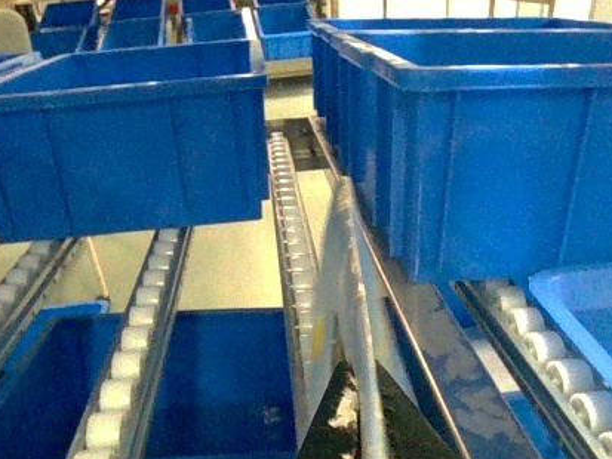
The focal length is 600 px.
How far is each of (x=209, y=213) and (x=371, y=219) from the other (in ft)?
0.67

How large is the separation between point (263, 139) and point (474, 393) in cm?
40.3

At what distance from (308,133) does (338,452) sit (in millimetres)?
997

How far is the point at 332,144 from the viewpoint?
2.791ft

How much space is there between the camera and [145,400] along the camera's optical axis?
444mm

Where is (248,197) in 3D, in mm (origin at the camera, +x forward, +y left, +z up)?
(694, 66, 36)

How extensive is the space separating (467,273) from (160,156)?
1.172 ft

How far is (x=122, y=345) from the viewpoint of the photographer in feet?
1.60

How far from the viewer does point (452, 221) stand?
0.46 metres

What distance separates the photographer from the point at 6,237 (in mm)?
685

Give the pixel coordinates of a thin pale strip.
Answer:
(351, 295)

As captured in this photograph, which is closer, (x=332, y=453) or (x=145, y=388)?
(x=332, y=453)

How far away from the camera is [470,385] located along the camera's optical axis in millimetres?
359

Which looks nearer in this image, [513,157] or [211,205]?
[513,157]

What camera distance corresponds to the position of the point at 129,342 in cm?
48.3

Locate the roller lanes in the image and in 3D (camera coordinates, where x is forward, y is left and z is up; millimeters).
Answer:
(134,372), at (449, 130, -109)

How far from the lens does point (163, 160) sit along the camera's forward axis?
662mm

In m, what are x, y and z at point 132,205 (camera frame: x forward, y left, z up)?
(0.682, 0.196, 0.027)

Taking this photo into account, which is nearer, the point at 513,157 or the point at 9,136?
the point at 513,157
